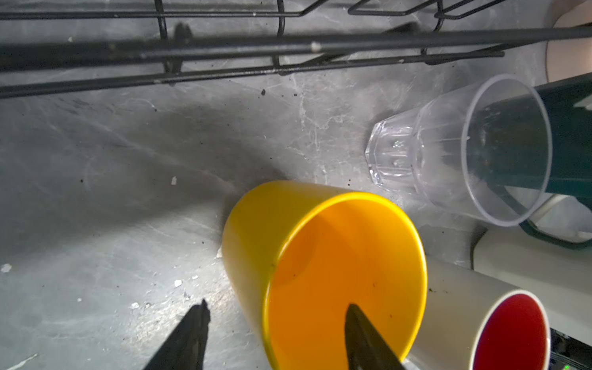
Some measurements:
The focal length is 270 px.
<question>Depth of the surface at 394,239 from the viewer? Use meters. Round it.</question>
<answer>about 0.13 m</answer>
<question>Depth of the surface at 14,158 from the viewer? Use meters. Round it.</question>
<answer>about 0.13 m</answer>
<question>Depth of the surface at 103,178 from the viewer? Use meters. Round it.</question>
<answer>about 0.15 m</answer>
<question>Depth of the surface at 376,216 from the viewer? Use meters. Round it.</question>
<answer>about 0.13 m</answer>
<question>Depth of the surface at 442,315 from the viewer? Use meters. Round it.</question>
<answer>about 0.20 m</answer>
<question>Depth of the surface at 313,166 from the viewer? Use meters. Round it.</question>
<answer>about 0.21 m</answer>
